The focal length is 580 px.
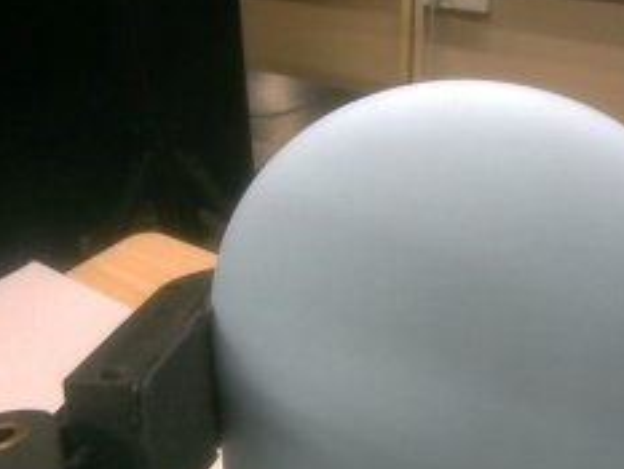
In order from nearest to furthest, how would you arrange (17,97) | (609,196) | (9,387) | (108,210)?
(609,196) → (9,387) → (17,97) → (108,210)

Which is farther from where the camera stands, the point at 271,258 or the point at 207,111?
the point at 207,111

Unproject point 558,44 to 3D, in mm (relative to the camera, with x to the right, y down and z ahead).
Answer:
(609, -471, 1394)

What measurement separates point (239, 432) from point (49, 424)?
2.6 centimetres

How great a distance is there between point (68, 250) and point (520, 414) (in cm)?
147.5

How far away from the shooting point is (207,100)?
1.365 meters

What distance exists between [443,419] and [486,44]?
5.190 feet

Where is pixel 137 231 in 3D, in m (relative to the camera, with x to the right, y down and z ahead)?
(-0.429, -0.005, 1.526)

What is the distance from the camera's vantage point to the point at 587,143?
0.070m

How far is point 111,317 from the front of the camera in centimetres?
41.0

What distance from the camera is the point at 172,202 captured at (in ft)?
5.058

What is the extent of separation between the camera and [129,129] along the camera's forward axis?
1.428 meters

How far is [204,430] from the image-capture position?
0.276ft

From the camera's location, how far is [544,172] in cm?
6.9

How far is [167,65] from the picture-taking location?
1.356 metres

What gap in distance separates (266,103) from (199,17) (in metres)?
1.423

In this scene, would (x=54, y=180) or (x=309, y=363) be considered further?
(x=54, y=180)

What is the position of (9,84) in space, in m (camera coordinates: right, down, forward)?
(-0.575, -0.287, 1.209)

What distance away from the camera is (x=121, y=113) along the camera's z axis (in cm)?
139.8

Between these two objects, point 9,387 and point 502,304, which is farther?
point 9,387

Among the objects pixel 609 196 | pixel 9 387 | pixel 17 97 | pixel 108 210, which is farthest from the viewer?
pixel 108 210

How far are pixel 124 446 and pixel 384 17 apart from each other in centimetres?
169.0

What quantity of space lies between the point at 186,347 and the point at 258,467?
2.1cm
